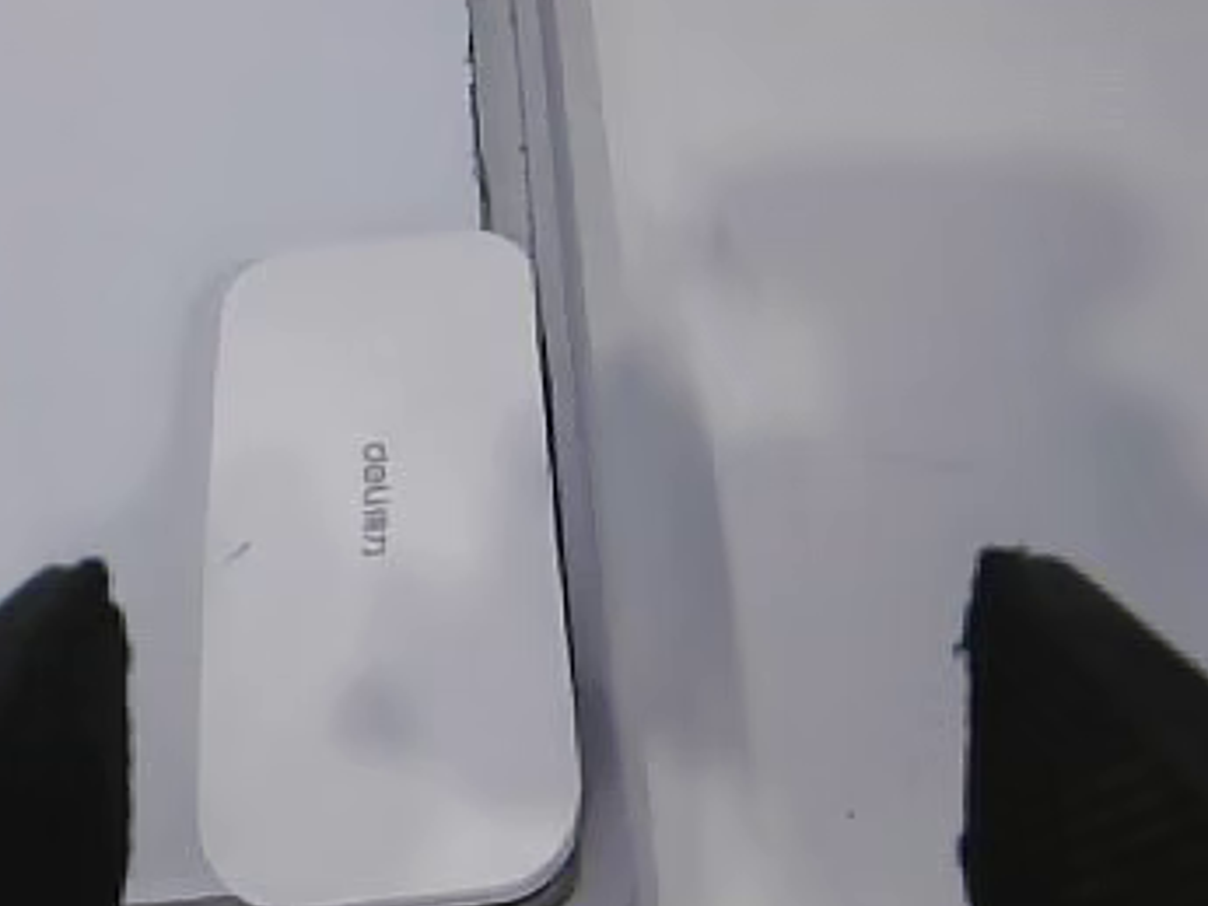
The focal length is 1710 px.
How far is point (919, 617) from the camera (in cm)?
32.7
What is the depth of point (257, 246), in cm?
38.0
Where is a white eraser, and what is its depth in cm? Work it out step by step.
Pixel: (383, 564)
Opposite edges: (204, 586), (561, 571)
Size in pixels = sqrt((561 - 204)^2 + (586 - 571)^2) = 357 px
Real size: about 6.1 cm
Depth = focal length * real size / size in pixels = 1710 * 6.1 / 357 = 29.2 cm
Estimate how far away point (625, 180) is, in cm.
39.1
